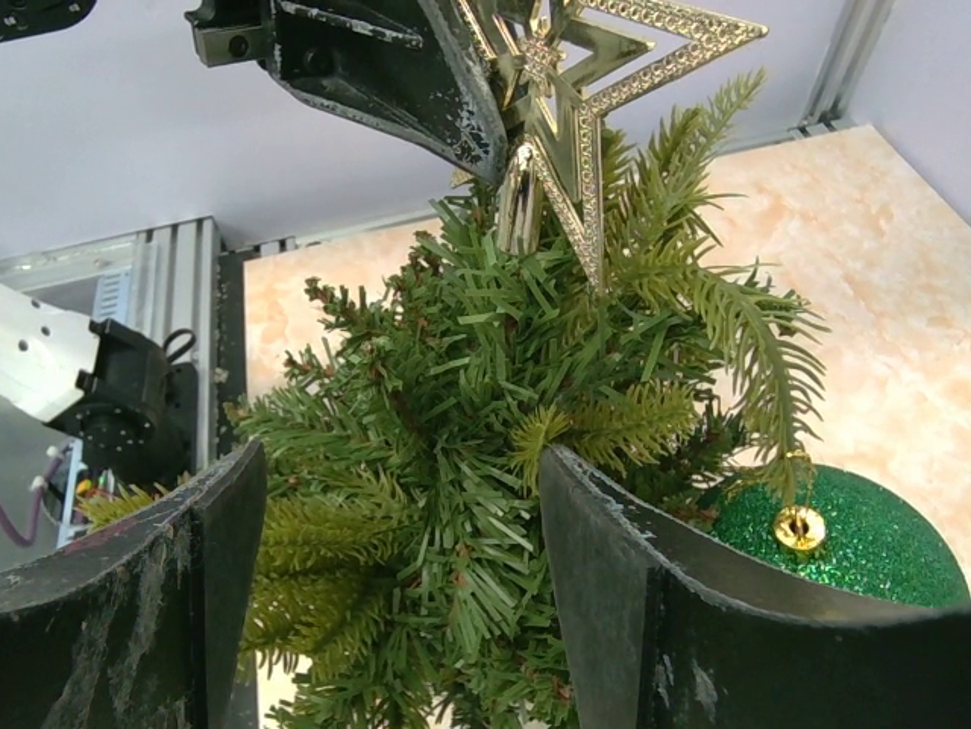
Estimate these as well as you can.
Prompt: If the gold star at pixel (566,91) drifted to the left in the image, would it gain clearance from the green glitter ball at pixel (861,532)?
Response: yes

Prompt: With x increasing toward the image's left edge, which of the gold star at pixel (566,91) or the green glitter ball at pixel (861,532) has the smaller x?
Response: the green glitter ball

